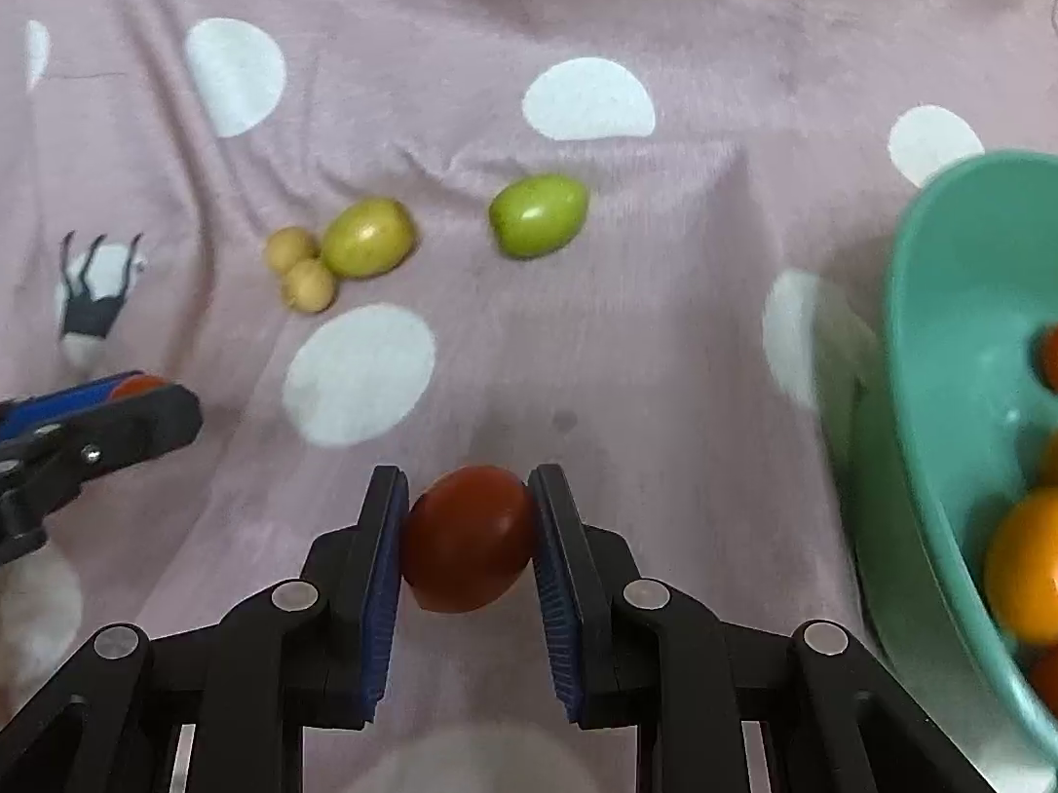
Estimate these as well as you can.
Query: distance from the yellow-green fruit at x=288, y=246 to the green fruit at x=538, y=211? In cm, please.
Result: Approximately 12.6 centimetres
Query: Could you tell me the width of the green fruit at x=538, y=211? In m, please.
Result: Approximately 0.044 metres
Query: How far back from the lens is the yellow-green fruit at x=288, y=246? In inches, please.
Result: Approximately 11.4 inches
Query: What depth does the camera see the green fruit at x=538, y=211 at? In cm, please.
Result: Approximately 25.0 centimetres
